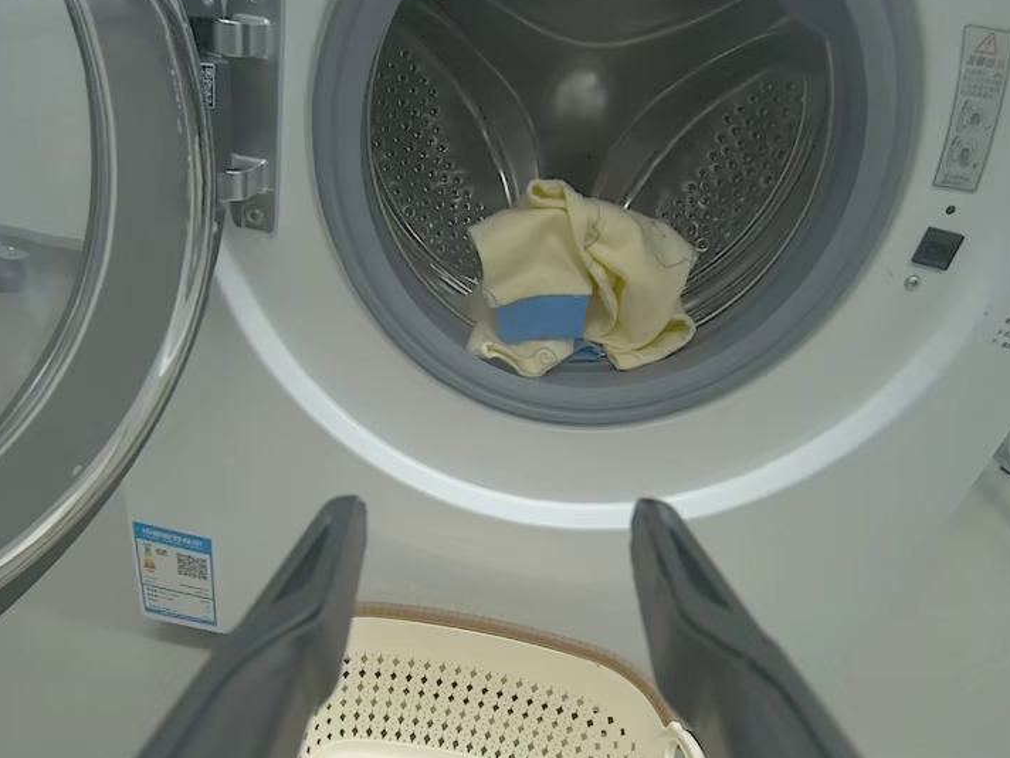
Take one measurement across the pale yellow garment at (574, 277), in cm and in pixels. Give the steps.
True size ≈ 14.4 cm
Edge pixels: (482, 277), (683, 279)
Size in the image = √((683 - 482)² + (279 - 277)²) = 201 px
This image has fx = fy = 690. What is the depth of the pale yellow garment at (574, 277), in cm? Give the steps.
Distance from the camera = focal length · true size / size in the image = 690 · 14.4 / 201 = 49.4 cm
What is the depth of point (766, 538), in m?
0.495
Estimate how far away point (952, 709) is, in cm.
76.9
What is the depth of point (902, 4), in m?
0.335
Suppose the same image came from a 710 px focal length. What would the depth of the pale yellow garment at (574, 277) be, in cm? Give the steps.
Distance from the camera = focal length · true size / size in the image = 710 · 14.4 / 201 = 50.9 cm
